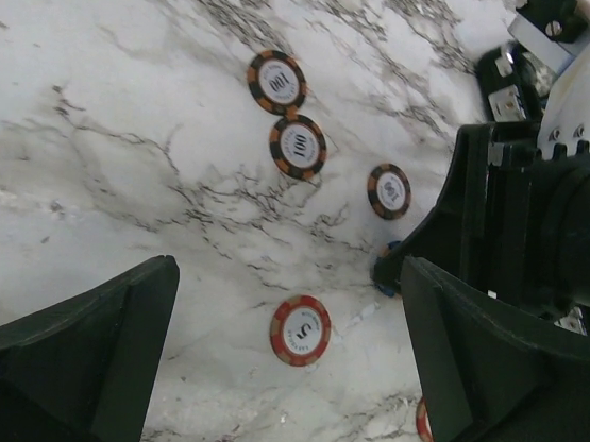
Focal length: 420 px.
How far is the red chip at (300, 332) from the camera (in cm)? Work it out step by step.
Real span ~ 3.9 cm
Endpoints: (300, 295), (300, 366)
Span in pixels = 366 - 295 = 71 px
Depth = focal length * real span / span in pixels = 420 * 3.9 / 71 = 23.1 cm
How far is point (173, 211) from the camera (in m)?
0.209
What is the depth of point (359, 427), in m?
0.256
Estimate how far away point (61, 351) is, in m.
0.079
